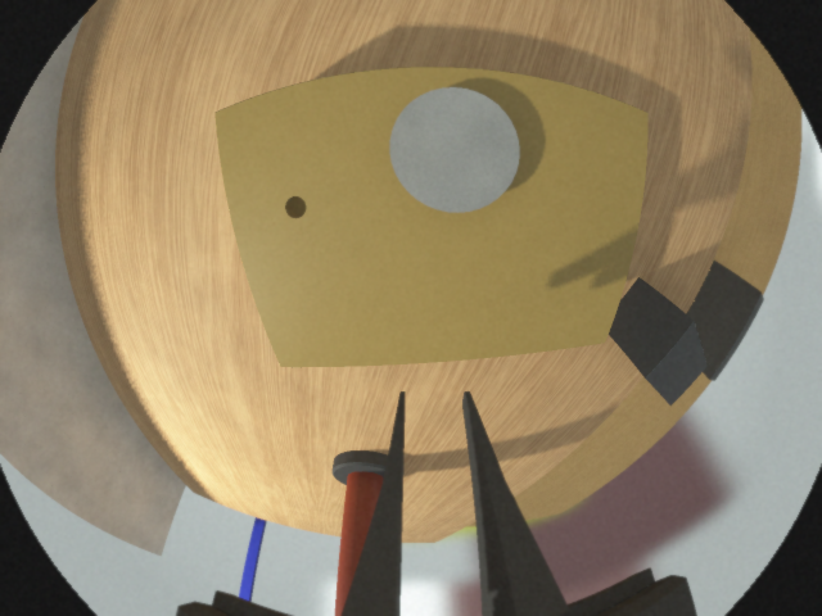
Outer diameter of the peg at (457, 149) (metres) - 0.049 m
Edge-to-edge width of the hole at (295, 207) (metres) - 0.010 m
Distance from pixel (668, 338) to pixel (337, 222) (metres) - 0.233 m
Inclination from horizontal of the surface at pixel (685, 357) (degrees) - 0°
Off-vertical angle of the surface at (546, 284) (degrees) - 90°
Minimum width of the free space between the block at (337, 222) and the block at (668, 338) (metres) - 0.050 m
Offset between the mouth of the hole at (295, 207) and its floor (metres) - 0.006 m
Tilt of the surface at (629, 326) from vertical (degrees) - 0°
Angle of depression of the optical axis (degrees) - 59°
